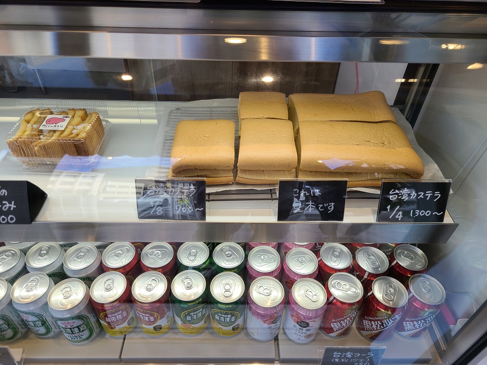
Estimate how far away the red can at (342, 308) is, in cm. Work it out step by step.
Edges: (346, 272), (339, 337)
Actual span ~ 11.8 cm
Span in the image = sqrt((346 - 339)**2 + (337 - 272)**2) = 65 px
Focal length ~ 370 px
Depth = focal length * actual span / span in the image = 370 * 11.8 / 65 = 67.2 cm
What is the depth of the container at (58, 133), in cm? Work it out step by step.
Edges: (6, 138), (104, 138)
Actual span ~ 17.4 cm
Span in the image = 104 - 6 = 98 px
Depth = focal length * actual span / span in the image = 370 * 17.4 / 98 = 65.7 cm
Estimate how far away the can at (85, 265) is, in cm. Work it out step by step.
Edges: (88, 243), (88, 287)
Actual span ~ 8.5 cm
Span in the image = 287 - 243 = 44 px
Depth = focal length * actual span / span in the image = 370 * 8.5 / 44 = 71.5 cm
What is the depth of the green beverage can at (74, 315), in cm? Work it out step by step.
Edges: (63, 280), (84, 343)
Actual span ~ 11.8 cm
Span in the image = sqrt((84 - 63)**2 + (343 - 280)**2) = 66 px
Depth = focal length * actual span / span in the image = 370 * 11.8 / 66 = 66.2 cm
